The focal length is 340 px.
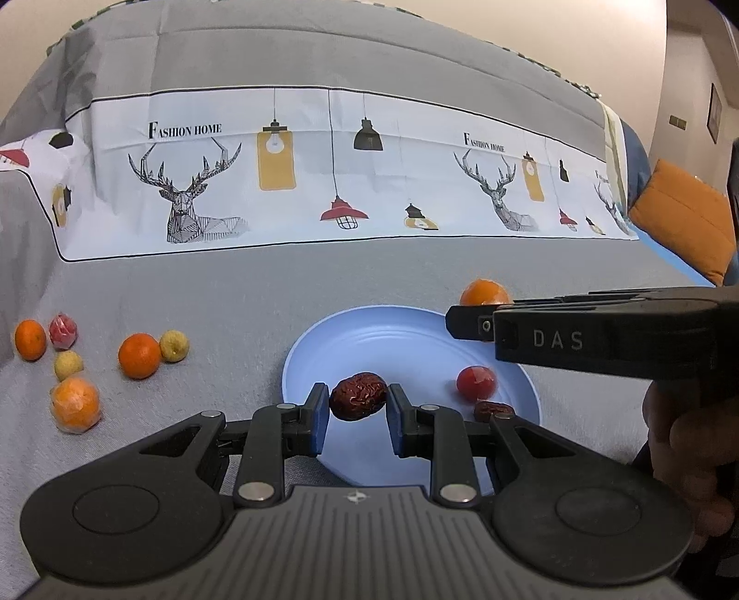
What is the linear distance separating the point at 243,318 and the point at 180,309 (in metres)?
0.07

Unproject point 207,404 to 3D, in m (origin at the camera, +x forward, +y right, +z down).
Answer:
(0.229, -0.113, 0.071)

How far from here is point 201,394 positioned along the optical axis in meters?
0.24

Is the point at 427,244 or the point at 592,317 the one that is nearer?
the point at 592,317

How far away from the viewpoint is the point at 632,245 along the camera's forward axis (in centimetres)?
82.4

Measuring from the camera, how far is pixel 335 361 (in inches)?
10.97

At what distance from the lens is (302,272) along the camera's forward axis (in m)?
0.41

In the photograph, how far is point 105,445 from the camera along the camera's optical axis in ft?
0.57

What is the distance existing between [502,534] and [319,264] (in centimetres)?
39.8

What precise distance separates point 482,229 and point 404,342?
40.6 cm

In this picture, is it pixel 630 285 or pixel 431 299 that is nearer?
pixel 431 299

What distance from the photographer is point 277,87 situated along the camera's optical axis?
1.622ft

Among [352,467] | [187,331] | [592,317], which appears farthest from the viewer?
[187,331]

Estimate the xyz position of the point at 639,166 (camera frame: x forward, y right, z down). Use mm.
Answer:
(1022, 1207, -613)

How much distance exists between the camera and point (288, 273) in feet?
1.30

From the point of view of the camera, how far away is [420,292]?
0.40 meters

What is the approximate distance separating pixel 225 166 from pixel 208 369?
1.217 ft

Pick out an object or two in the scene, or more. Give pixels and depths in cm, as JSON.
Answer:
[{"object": "plate", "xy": [296, 369], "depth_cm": 24.8}, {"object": "date", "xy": [358, 396], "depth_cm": 14.1}]
